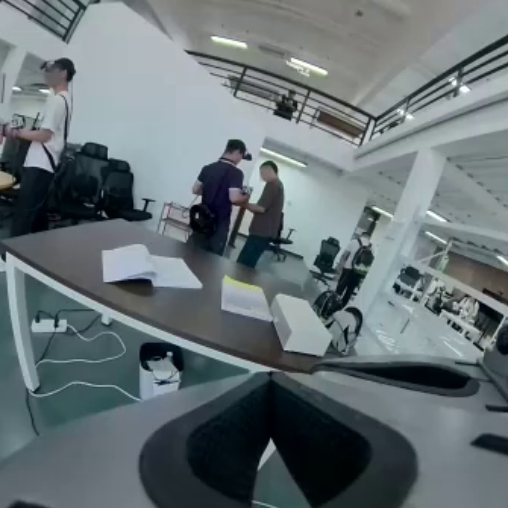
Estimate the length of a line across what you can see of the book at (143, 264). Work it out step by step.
Real size ≈ 35.9 cm
Edge pixels: (102, 260), (190, 270)
Apparent size = √((190 - 102)² + (270 - 260)²) = 89 px
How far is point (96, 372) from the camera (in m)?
1.09
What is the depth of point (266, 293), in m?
1.08
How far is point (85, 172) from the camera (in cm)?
226.5
